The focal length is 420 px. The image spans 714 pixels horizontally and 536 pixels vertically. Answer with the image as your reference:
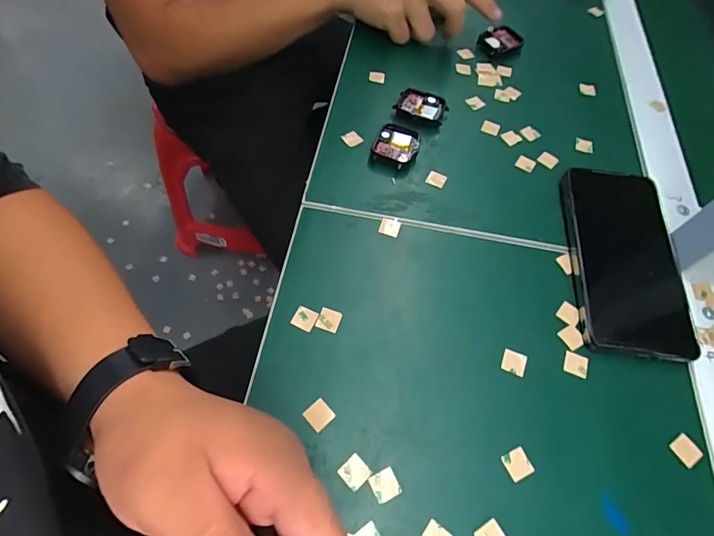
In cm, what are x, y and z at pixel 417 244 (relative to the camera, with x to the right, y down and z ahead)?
(4.9, -1.9, 33.9)

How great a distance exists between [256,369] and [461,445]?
13.9cm

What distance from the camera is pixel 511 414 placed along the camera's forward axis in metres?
0.277

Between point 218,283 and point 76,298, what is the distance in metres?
0.854

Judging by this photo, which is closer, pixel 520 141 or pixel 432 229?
pixel 432 229

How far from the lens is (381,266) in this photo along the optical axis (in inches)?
12.96

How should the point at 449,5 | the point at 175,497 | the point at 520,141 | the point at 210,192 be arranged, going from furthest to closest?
the point at 210,192, the point at 449,5, the point at 520,141, the point at 175,497

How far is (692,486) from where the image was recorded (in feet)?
0.860

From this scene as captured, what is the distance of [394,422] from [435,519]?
57 millimetres

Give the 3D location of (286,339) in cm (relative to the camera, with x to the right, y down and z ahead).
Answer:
(-4.9, 4.9, 29.1)

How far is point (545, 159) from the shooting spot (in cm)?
39.2

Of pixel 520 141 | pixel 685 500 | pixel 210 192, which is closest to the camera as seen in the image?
pixel 685 500

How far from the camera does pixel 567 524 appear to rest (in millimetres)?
247

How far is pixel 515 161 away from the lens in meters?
0.393

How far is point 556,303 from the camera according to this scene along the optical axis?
320mm

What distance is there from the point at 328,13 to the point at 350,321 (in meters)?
0.337

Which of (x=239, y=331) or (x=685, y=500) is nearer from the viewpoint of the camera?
(x=685, y=500)

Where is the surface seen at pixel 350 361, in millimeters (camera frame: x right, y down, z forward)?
(-4, 65, 293)

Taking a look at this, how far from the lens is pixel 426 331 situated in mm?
308

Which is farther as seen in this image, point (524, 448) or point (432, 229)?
point (432, 229)

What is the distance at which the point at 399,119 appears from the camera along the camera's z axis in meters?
0.405

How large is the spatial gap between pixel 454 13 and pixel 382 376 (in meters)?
0.414

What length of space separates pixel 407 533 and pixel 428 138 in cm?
31.5
